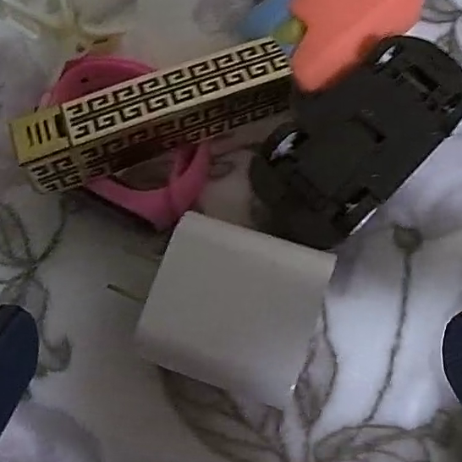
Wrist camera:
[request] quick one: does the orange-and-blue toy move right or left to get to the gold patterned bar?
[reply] Left
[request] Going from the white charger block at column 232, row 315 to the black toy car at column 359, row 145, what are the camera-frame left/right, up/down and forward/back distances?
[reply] Right 0.034 m, up 0.042 m, forward 0.016 m
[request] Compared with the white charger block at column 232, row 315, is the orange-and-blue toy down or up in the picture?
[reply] Up
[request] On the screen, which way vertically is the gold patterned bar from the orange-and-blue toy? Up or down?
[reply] Down
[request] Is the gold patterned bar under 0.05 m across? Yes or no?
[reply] Yes
